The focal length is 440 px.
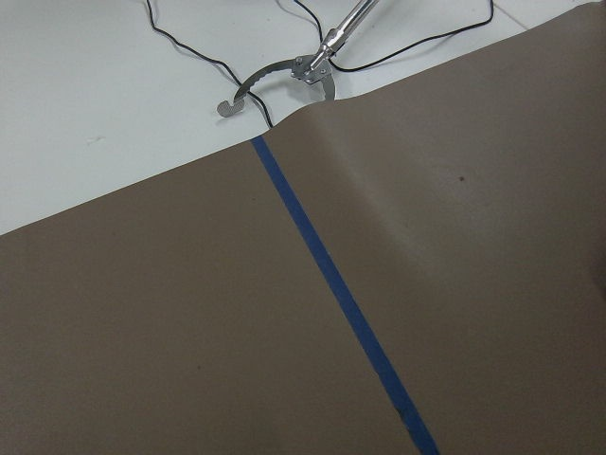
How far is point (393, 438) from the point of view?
0.24 metres

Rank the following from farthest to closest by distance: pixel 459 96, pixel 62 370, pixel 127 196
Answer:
1. pixel 459 96
2. pixel 127 196
3. pixel 62 370

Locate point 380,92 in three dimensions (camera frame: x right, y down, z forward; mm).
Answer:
(67, -120, 383)

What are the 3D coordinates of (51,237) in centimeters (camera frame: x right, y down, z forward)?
(-19.1, 0.6, 33.3)

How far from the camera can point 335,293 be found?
0.29 meters

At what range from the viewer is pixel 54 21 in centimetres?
68.7

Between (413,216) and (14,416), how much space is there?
0.28 meters

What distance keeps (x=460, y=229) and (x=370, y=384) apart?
0.12 m

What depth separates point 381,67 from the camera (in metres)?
0.56

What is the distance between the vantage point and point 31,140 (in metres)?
0.54

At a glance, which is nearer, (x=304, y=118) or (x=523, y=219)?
(x=523, y=219)

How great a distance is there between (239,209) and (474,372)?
0.19 metres

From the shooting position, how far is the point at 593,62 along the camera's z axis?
0.38 meters

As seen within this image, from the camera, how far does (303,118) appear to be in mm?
367

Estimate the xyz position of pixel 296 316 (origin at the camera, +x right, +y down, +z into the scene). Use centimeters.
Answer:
(-0.4, 5.5, 28.1)

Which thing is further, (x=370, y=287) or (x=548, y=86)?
(x=548, y=86)

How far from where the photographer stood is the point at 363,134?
1.177 feet

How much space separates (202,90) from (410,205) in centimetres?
36.4

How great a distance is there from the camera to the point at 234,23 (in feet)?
2.11

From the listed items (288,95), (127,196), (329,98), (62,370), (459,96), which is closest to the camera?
(62,370)

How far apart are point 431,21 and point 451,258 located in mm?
447

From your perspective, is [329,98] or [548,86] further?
[329,98]

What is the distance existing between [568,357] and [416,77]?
255mm
